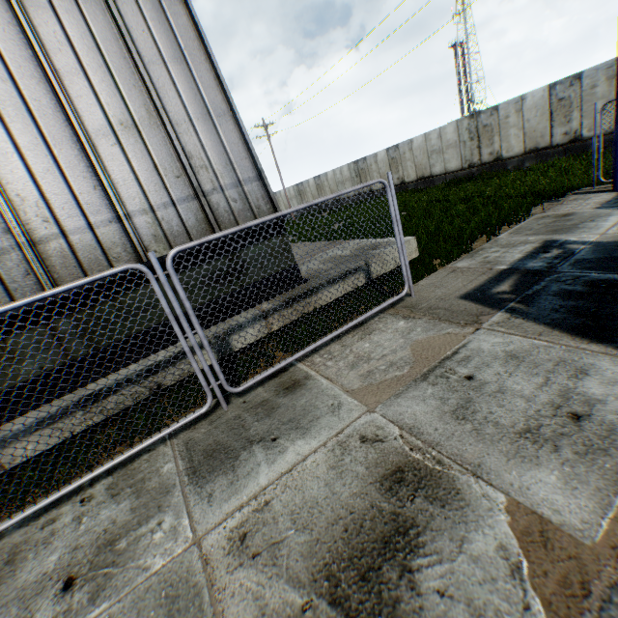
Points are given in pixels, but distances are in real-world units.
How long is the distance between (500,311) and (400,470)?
2.97m

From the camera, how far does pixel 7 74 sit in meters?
4.92

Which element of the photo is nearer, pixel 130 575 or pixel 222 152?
pixel 130 575

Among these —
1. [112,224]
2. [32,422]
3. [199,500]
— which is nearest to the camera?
[199,500]

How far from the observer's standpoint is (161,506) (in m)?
2.99

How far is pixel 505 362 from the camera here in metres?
3.40

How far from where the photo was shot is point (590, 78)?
13.9 meters

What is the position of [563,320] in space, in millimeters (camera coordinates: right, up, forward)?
(3115, -136, 3783)

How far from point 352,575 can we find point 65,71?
7962 millimetres

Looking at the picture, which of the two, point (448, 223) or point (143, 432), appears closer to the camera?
point (143, 432)

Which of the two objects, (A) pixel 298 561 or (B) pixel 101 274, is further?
(B) pixel 101 274

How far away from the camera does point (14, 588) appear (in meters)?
2.65

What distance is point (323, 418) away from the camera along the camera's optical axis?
3449mm

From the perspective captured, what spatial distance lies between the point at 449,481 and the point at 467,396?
3.30 feet

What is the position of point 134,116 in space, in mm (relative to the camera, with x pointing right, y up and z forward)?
(-3201, 3538, 5676)

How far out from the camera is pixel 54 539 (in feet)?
9.87

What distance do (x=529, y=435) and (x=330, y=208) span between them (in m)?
33.1

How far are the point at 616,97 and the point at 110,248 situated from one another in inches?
458

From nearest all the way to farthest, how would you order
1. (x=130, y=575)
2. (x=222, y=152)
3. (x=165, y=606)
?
(x=165, y=606)
(x=130, y=575)
(x=222, y=152)

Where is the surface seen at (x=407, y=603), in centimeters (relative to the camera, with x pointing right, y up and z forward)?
(57, -171, 179)

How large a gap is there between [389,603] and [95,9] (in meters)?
9.04

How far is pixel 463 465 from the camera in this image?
2.46 metres

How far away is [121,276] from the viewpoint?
526 centimetres
